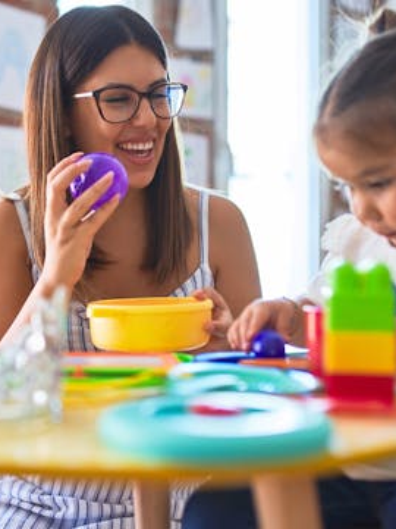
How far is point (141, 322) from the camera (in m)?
0.906
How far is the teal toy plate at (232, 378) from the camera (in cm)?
65.7
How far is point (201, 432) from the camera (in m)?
0.468
